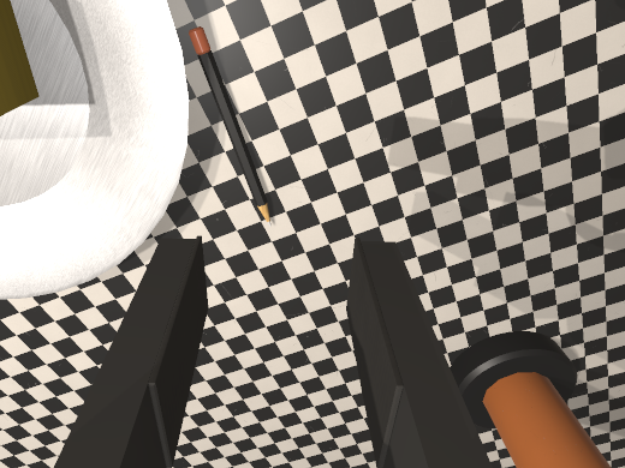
Question: What tool-frame translation puts the tip on the pencil? Round it.
Answer: 3 centimeters to the left, 0 centimeters up and 12 centimeters forward to reach the pencil.

Question: Question for the scene: gripper goes 20 centimeters ahead in its facing direction — is the plate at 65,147 still beyond it? Yes or no?
Answer: no

Question: vertical distance from gripper axis to pixel 260,435 (gripper frame)? Round it.
Answer: It's 28 centimeters down.

Question: how far ahead along the gripper direction is pixel 600,418
Round it.
Answer: It's 14 centimeters.

Question: Estimate how far the plate sits to the left or right of the gripper tips. Round it.
Answer: My estimate is 11 centimeters to the left.

Question: Does pixel 118,81 sit on the left-hand side of the gripper in this picture? Yes or no?
Answer: yes

Question: How far from the camera would you say pixel 118,81 is? Round it.
Answer: Depth: 20 centimeters.

